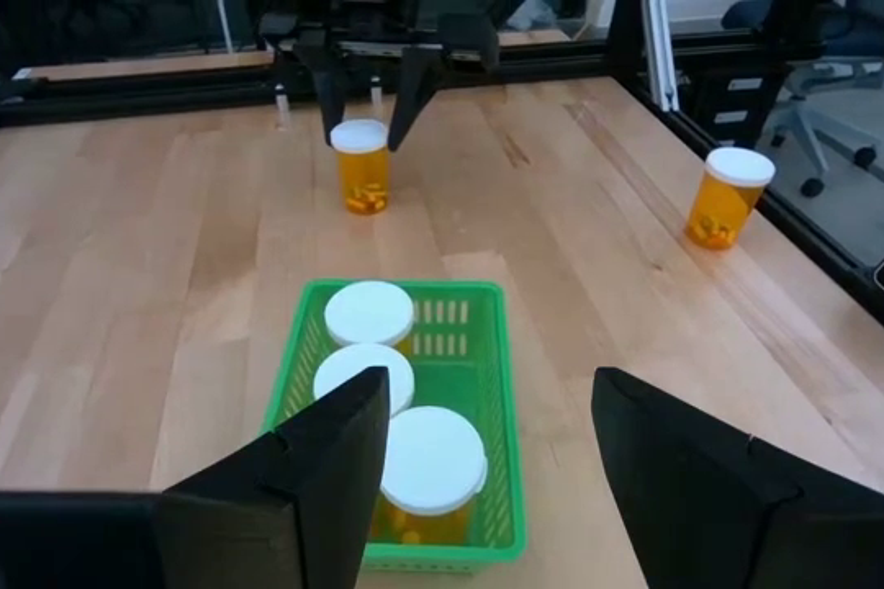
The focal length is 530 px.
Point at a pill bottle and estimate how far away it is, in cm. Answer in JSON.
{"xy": [367, 311], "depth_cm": 27.3}
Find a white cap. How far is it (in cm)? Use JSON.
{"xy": [432, 480], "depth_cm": 20.6}
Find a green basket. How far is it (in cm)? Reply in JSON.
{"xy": [462, 354], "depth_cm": 33.2}
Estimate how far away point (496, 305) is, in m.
0.293
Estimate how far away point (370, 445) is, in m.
0.090
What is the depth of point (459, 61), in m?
0.418
